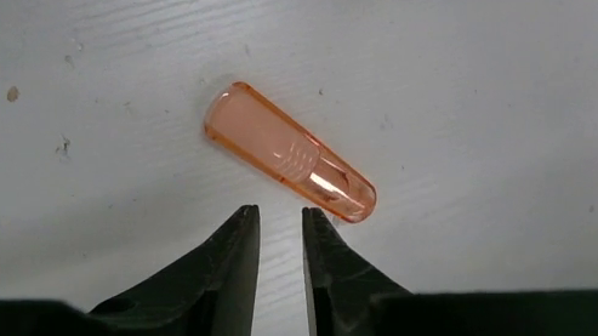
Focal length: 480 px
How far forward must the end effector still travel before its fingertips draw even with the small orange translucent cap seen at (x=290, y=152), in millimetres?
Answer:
48 millimetres
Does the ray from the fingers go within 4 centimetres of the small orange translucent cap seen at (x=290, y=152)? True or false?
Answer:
True
